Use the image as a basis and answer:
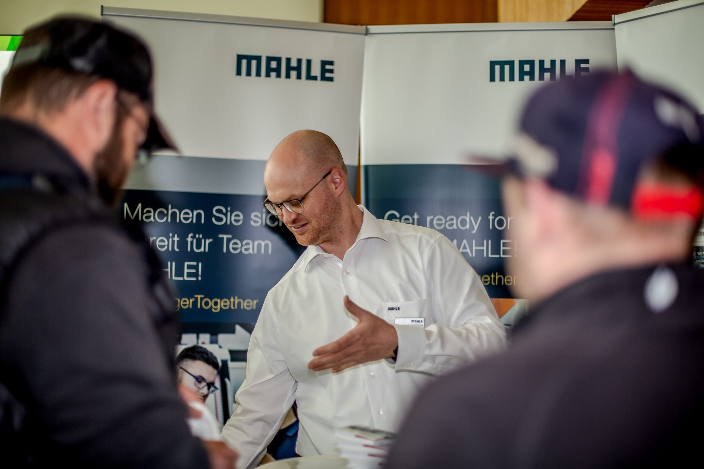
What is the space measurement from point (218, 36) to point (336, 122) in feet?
2.65

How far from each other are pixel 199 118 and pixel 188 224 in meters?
0.58

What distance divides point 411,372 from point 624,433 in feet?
5.95

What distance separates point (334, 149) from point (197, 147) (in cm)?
87

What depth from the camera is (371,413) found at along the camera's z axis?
7.73 ft

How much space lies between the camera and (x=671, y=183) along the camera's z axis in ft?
2.47

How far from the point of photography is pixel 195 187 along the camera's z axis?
316 cm

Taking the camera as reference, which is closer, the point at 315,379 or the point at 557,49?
the point at 315,379

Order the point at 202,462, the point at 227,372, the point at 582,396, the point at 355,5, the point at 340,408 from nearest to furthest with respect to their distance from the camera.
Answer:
the point at 582,396 < the point at 202,462 < the point at 340,408 < the point at 227,372 < the point at 355,5

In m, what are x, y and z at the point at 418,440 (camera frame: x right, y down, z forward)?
(0.08, 0.23, 0.67)

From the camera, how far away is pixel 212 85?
3.22 metres

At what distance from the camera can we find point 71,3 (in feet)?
13.2

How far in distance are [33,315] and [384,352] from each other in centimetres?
126

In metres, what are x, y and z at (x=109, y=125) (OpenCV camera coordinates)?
(-0.42, -0.19, 1.01)

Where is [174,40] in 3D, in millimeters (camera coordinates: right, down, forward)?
(-974, -1065, 3213)

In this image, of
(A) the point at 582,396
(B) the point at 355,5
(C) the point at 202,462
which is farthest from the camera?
(B) the point at 355,5

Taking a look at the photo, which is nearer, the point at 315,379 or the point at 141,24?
the point at 315,379

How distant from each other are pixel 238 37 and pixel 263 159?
70 cm

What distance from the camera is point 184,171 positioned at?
315 cm

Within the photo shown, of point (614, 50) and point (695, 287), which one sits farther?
point (614, 50)

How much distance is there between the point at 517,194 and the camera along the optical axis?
85 centimetres

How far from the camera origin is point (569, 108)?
0.76 meters

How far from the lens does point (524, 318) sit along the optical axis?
86 centimetres
